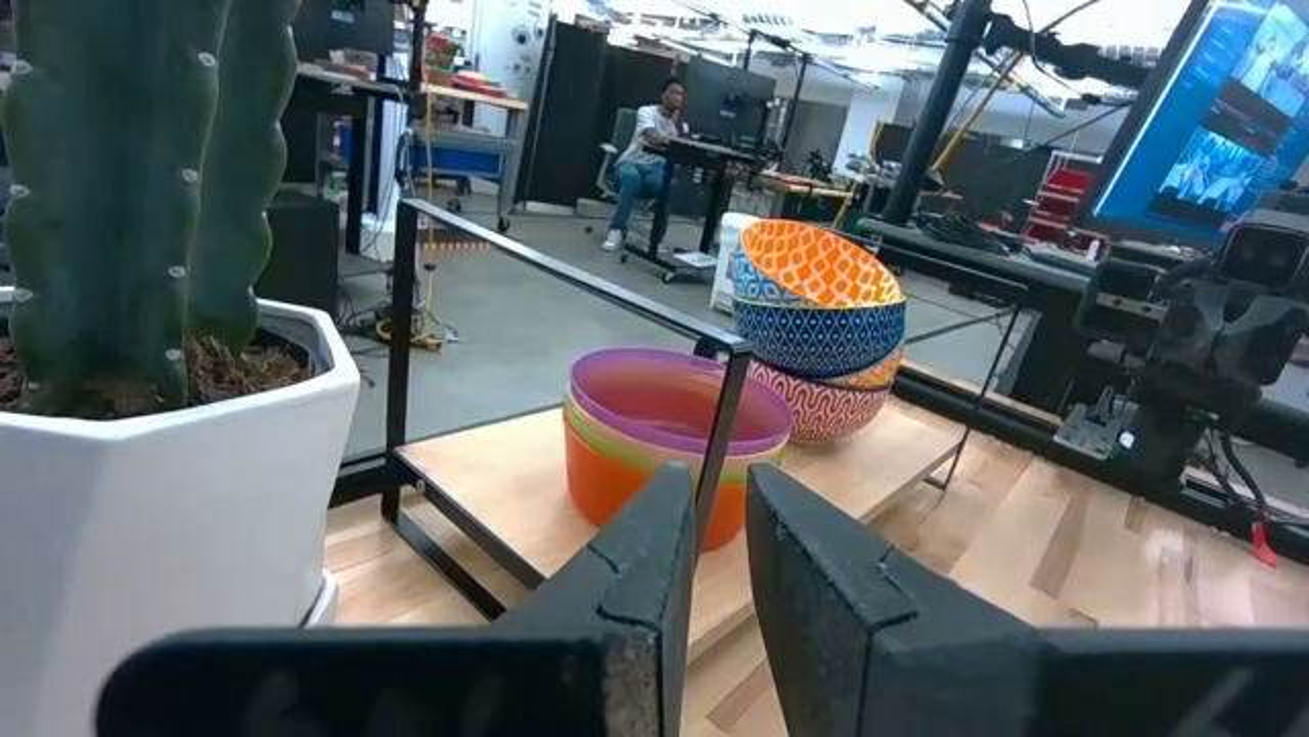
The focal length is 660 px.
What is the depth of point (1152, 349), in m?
0.536
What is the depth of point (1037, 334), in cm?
103.1
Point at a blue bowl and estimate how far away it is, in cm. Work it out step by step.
Position in the image: (821, 344)
Edge pixels: (819, 377), (820, 308)
Size in pixels = sqrt((820 - 819)**2 + (377 - 308)**2) = 69 px
True size ~ 4.5 cm
Distance from the camera = focal length * true size / size in pixels = 660 * 4.5 / 69 = 43.0 cm
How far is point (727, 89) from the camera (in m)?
4.286
